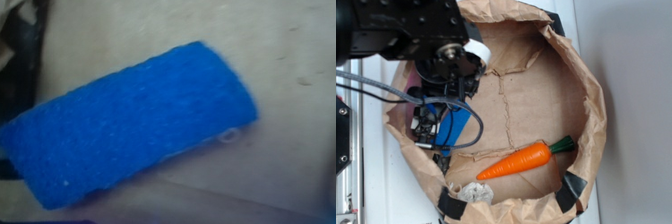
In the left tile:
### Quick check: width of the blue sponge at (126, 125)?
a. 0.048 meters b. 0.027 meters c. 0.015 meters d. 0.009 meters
b

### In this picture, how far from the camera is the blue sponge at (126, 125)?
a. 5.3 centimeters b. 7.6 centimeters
b

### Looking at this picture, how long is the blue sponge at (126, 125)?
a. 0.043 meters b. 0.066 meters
b

